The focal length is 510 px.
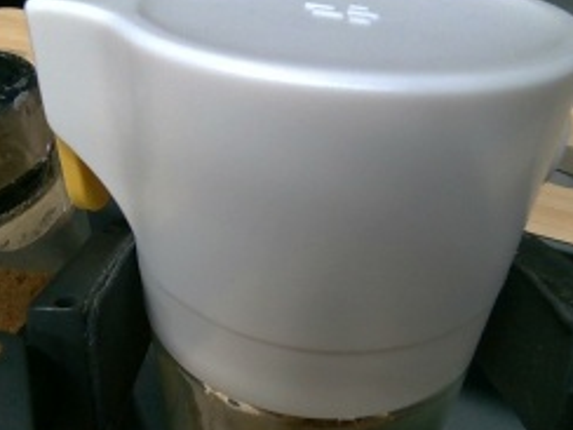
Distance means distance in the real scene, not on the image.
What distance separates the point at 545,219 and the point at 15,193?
0.218 meters

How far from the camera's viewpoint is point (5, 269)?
95 millimetres

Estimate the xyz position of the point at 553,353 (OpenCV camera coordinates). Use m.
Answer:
(0.037, 0.019, 0.072)

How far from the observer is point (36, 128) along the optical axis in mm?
91

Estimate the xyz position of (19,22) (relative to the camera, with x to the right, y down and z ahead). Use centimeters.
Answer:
(-25.2, -18.2, 46.8)

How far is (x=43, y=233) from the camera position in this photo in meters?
0.084

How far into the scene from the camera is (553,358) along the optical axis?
72mm

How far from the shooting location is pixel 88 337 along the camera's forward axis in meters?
0.067

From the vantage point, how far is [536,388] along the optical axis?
0.076 meters

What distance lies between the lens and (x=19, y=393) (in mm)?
56

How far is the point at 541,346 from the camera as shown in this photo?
0.245 ft

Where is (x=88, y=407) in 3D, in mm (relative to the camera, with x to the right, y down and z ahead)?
(-27, 27, 69)

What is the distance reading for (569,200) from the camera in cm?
24.6
